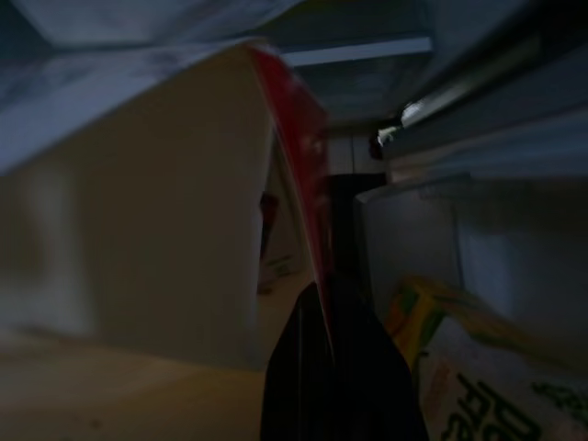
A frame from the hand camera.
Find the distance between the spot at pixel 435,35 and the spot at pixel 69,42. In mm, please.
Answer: Approximately 288 mm
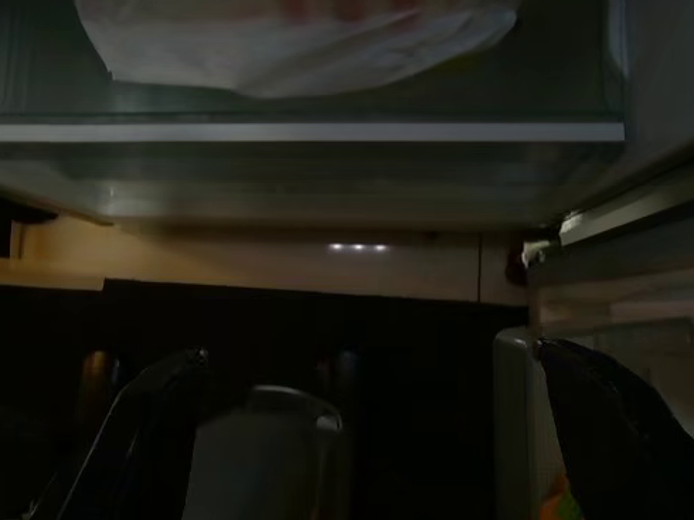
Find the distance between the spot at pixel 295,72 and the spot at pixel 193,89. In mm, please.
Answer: Approximately 69 mm
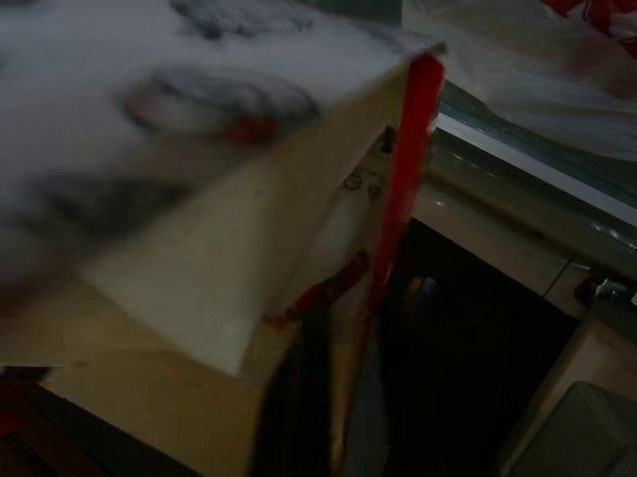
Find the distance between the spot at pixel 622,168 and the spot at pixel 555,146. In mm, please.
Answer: Approximately 46 mm
